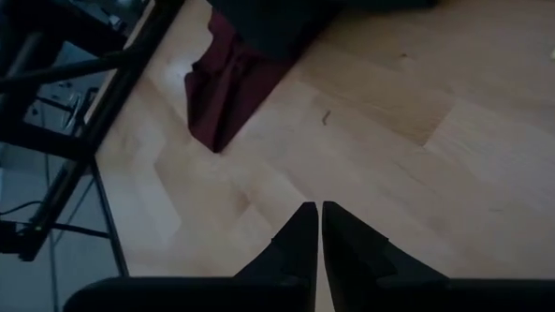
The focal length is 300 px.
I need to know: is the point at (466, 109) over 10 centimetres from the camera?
yes
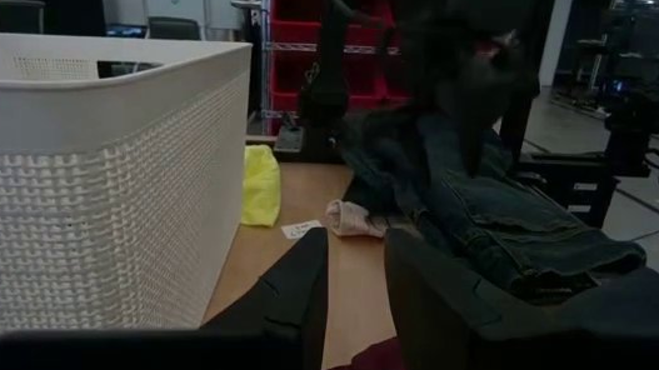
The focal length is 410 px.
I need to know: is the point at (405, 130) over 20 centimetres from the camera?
yes
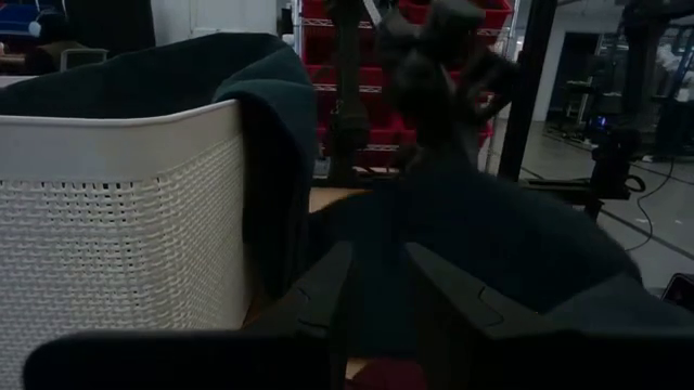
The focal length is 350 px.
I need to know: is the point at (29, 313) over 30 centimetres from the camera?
no
